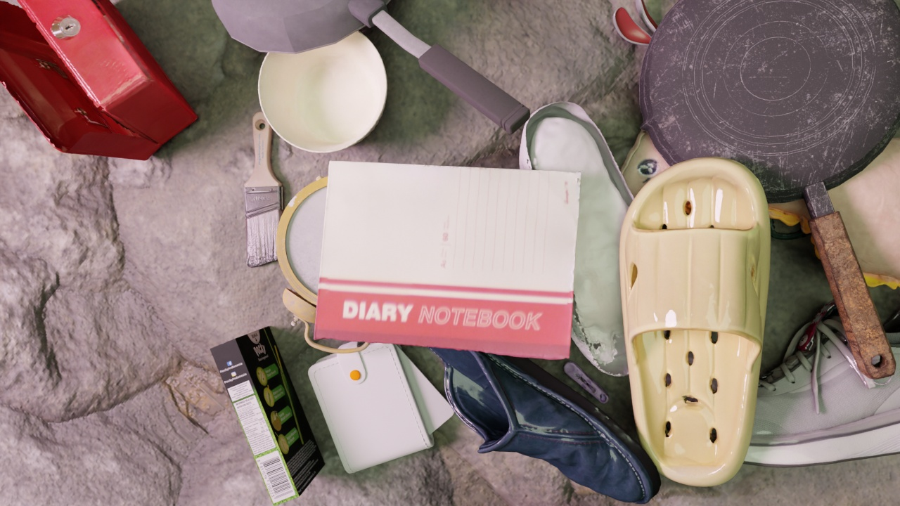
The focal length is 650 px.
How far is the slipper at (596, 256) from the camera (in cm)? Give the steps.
Edge pixels: (546, 106), (627, 373)
True size parallel to the image plane ≈ 24.7 cm
Size in pixels = √((627 − 546)² + (373 − 106)²) = 279 px
Depth = focal length × true size ÷ size in pixels = 650 × 24.7 ÷ 279 = 57.5 cm
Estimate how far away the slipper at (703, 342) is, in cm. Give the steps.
Edge pixels: (695, 158), (693, 485)
True size parallel to the image plane ≈ 25.0 cm
Size in pixels = √((695 − 693)² + (485 − 158)²) = 327 px
Depth = focal length × true size ÷ size in pixels = 650 × 25.0 ÷ 327 = 49.7 cm
